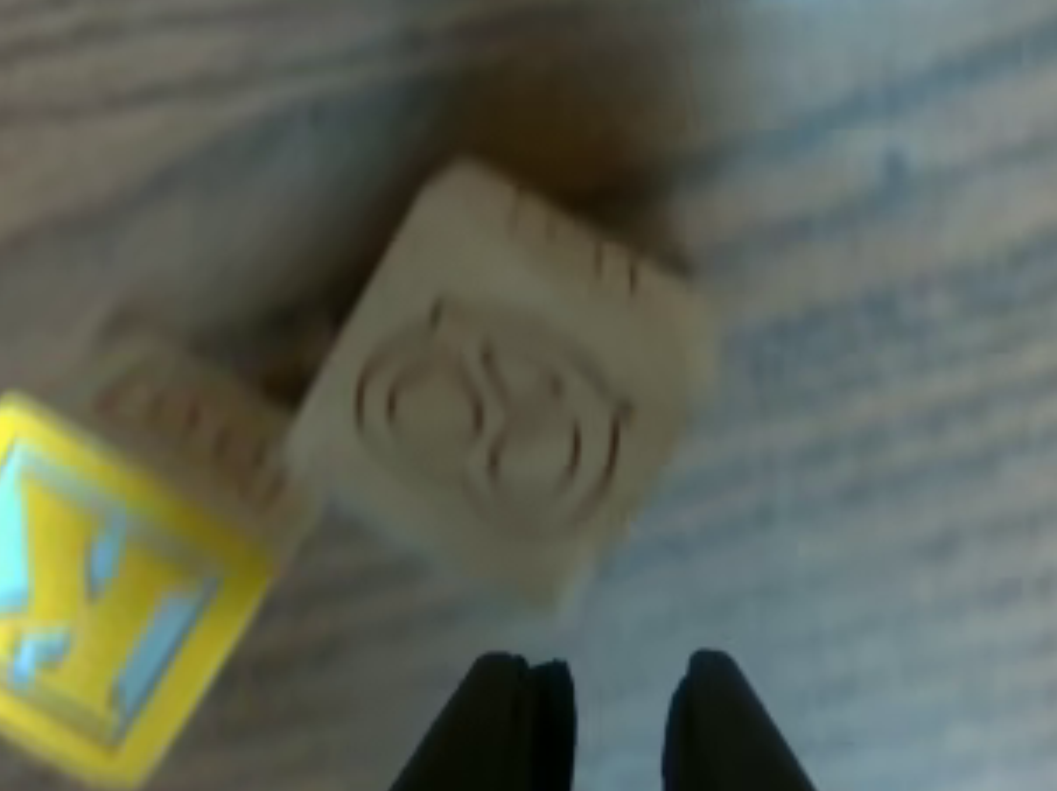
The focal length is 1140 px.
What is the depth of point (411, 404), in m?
0.100
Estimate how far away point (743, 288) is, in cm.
12.8
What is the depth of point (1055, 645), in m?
0.136
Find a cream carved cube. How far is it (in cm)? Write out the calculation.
Position in the image: (509, 386)
Opposite edges: (360, 305), (657, 476)
Span in the image = sqrt((657 - 360)**2 + (476 - 305)**2) = 343 px
Actual span ~ 3.0 cm
Depth = focal length * actual span / span in the image = 1140 * 3.0 / 343 = 10.0 cm
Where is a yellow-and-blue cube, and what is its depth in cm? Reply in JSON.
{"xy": [78, 589], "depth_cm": 10.5}
